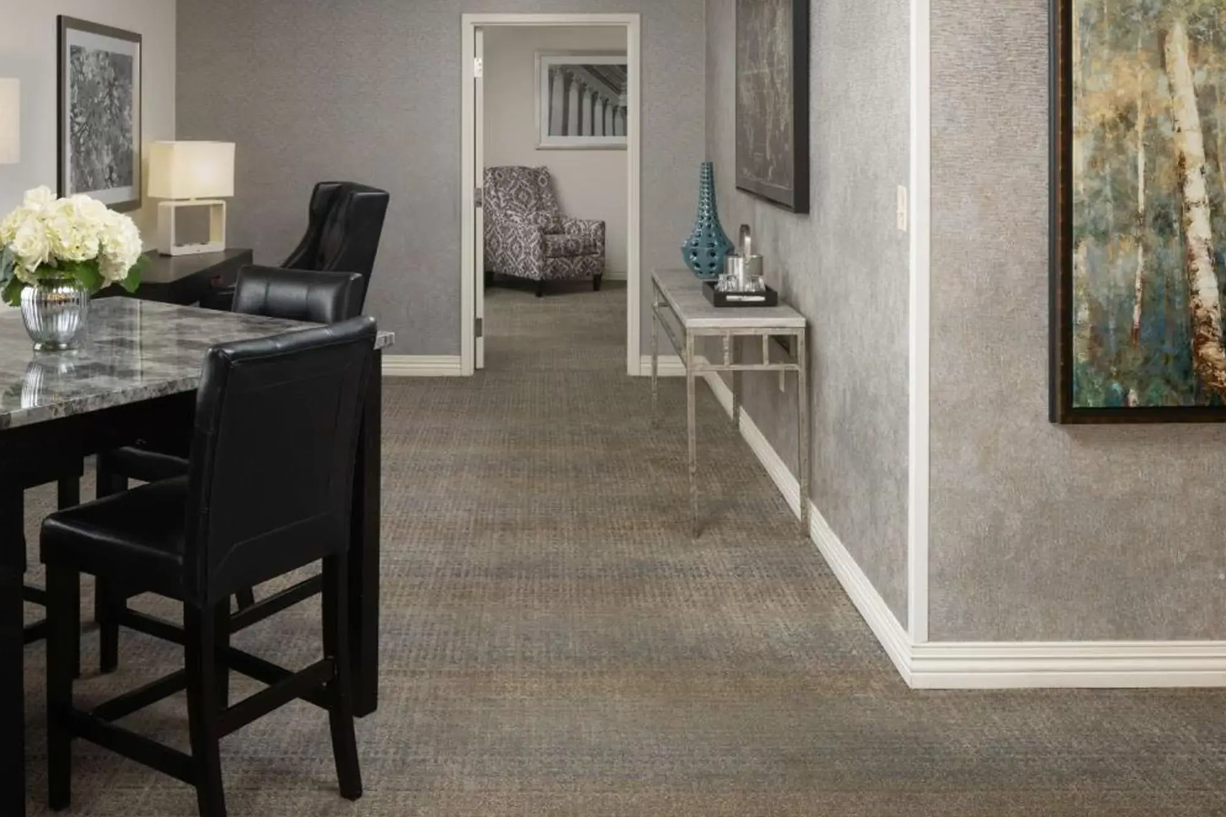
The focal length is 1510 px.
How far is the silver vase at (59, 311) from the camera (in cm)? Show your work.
Edge pixels: (53, 280), (53, 352)
Physical size ≈ 14.6 cm
Size in pixels = 352 - 280 = 72 px
Depth = focal length * physical size / size in pixels = 1510 * 14.6 / 72 = 306.2 cm
